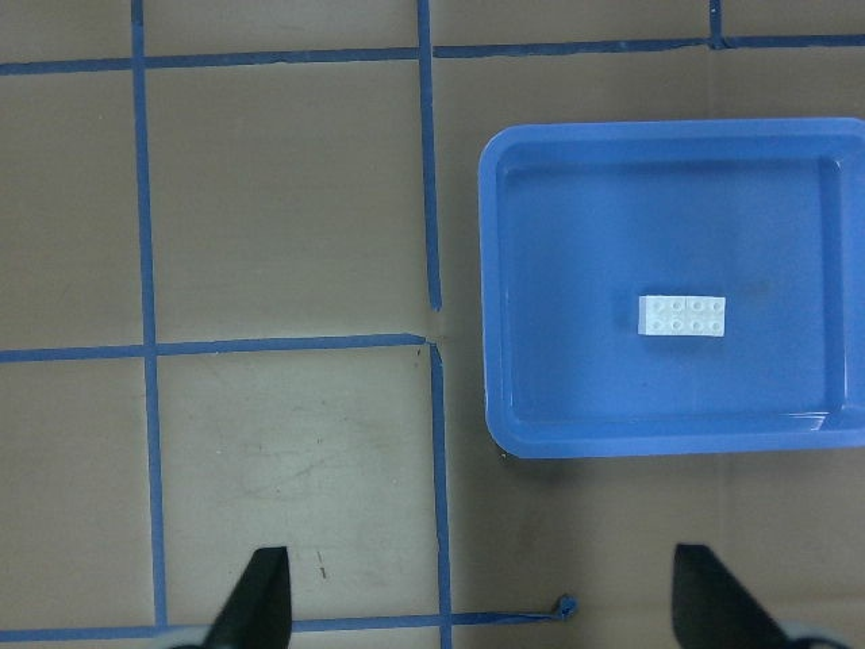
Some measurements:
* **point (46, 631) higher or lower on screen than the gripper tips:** lower
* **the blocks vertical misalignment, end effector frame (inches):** 1.0 up
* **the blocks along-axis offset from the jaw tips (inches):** 14.1
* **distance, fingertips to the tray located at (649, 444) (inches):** 14.9
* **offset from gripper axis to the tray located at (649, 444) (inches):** 6.1 right / 2.9 down
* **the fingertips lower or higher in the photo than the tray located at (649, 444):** lower
